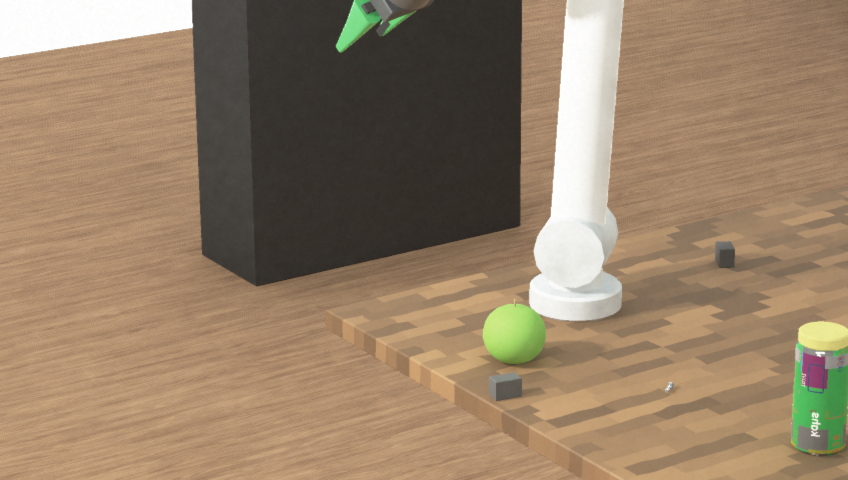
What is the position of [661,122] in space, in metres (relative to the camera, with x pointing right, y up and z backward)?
(0.692, 0.342, -6.507)

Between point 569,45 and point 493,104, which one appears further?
point 493,104

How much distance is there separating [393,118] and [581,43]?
7.953 ft

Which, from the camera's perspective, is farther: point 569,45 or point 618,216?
point 618,216

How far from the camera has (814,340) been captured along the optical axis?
256.4 centimetres

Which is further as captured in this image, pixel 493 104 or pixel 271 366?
pixel 493 104

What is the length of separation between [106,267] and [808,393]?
9.973 feet

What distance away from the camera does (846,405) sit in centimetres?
260.1

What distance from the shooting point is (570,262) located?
3.000m

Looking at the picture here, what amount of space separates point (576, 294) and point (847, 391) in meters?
0.523

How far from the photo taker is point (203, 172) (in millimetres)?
5352

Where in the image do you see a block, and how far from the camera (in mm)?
[724, 254], 3210 mm

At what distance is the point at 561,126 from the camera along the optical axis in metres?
2.972

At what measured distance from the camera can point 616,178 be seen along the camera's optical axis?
6006mm

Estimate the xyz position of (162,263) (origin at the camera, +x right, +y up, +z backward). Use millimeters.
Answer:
(-632, -57, -5396)

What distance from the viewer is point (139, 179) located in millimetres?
6026

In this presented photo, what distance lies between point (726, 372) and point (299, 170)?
8.135 feet

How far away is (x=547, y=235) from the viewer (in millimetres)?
2996
